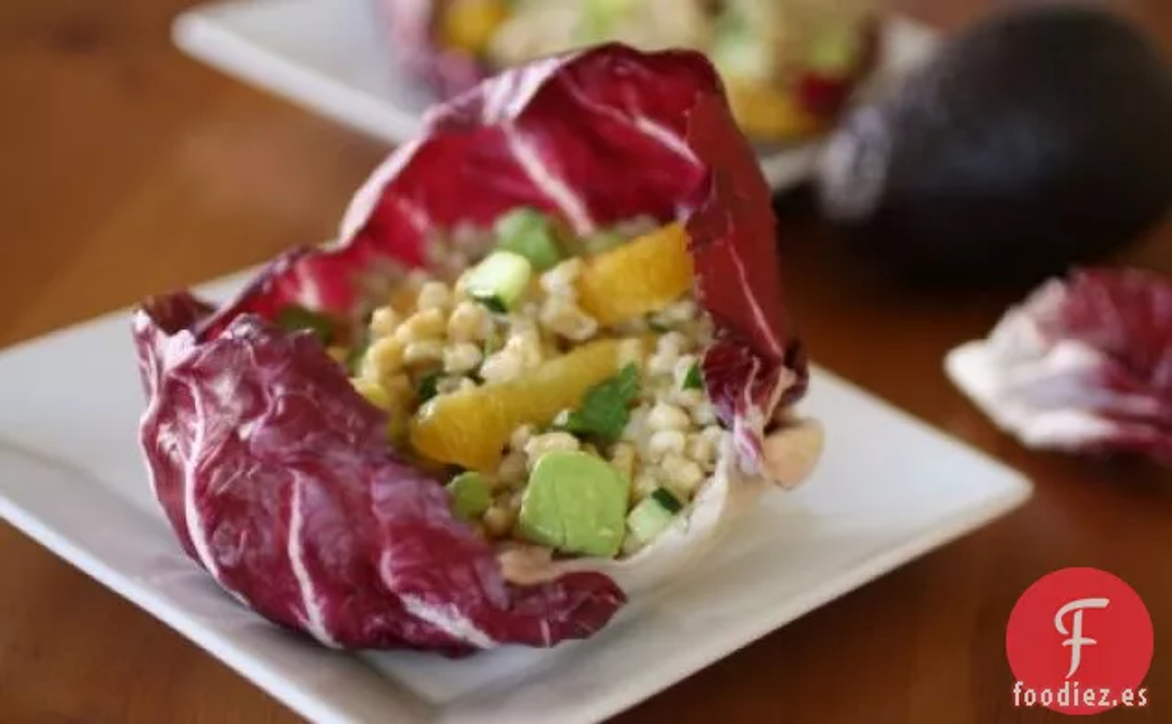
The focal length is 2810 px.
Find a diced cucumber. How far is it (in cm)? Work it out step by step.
Position in the image: (500, 280)
Edge pixels: (468, 295), (531, 266)
Apparent size = sqrt((531 - 468)^2 + (295 - 266)^2) = 69 px
Real size: about 1.5 cm
Depth = focal length * real size / apparent size = 2810 * 1.5 / 69 = 61.1 cm
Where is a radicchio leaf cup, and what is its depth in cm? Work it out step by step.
Position in the image: (327, 448)
Edge pixels: (210, 570), (747, 144)
Apparent size = sqrt((747 - 210)^2 + (570 - 144)^2) = 685 px
Real size: about 14.1 cm
Depth = focal length * real size / apparent size = 2810 * 14.1 / 685 = 57.8 cm
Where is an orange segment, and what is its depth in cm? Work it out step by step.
Position in the image: (509, 408)
Edge pixels: (417, 450), (621, 350)
Apparent size = sqrt((621 - 417)^2 + (450 - 350)^2) = 227 px
Real size: about 4.8 cm
Depth = focal length * real size / apparent size = 2810 * 4.8 / 227 = 59.4 cm
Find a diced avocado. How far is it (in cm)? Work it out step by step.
Position in the image: (575, 505)
Edge pixels: (529, 478), (623, 535)
Apparent size = sqrt((623 - 529)^2 + (535 - 478)^2) = 110 px
Real size: about 2.2 cm
Depth = focal length * real size / apparent size = 2810 * 2.2 / 110 = 56.2 cm
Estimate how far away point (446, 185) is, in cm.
65.4
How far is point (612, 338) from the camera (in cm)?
61.9
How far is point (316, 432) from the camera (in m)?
0.551
